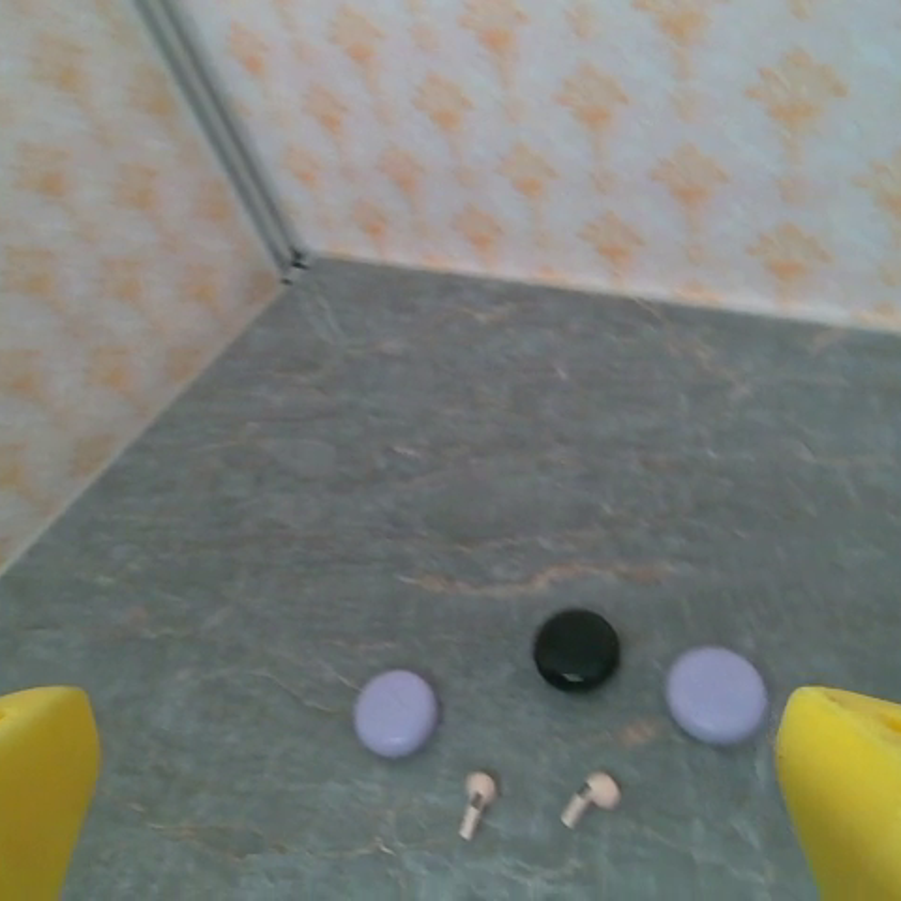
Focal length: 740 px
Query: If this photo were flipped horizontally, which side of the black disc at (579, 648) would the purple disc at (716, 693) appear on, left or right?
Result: Left
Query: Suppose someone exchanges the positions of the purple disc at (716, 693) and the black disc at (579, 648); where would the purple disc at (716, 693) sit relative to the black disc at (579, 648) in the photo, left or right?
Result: Left
